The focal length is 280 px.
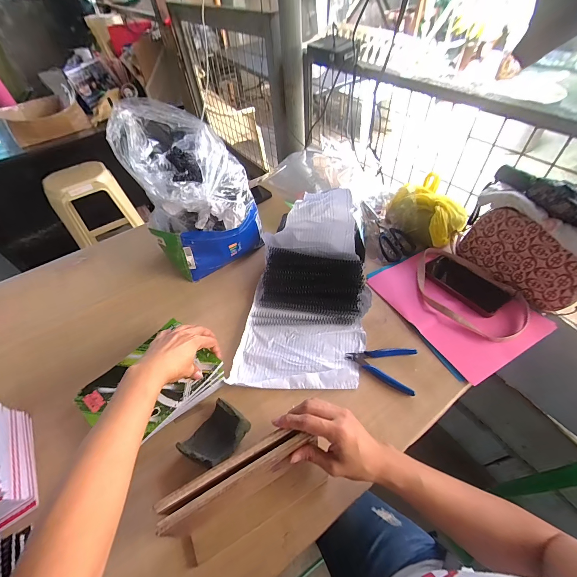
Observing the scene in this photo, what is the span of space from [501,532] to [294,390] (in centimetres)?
31.2

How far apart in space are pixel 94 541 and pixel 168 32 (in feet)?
7.39

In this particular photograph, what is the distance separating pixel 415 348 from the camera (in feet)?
1.80

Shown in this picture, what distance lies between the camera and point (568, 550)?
30.8 centimetres

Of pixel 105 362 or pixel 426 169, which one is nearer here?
pixel 105 362

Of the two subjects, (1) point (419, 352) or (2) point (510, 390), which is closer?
(1) point (419, 352)

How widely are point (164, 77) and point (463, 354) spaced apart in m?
2.24

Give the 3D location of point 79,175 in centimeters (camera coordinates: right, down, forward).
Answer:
(-134.2, -72.6, 181.5)

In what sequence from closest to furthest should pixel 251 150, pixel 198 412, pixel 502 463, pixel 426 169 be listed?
pixel 198 412
pixel 426 169
pixel 502 463
pixel 251 150

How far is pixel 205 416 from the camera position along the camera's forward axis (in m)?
0.49

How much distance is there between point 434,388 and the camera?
19.74 inches

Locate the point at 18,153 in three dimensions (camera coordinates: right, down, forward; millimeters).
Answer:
(-1637, -823, 1717)

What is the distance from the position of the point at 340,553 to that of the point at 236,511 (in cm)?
31.1

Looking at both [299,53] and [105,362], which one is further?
[299,53]

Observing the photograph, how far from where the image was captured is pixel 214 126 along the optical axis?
67.43 inches

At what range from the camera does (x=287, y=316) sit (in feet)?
2.02

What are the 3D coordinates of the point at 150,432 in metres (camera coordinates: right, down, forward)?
(-0.214, 0.222, 0.436)

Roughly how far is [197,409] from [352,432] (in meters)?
0.29

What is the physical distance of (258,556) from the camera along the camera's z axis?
0.38 metres

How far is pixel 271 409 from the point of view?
0.49m

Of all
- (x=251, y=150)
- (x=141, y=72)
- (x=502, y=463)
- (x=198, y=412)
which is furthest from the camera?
(x=141, y=72)

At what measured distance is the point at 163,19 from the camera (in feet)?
5.23

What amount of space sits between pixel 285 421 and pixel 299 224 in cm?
39.8
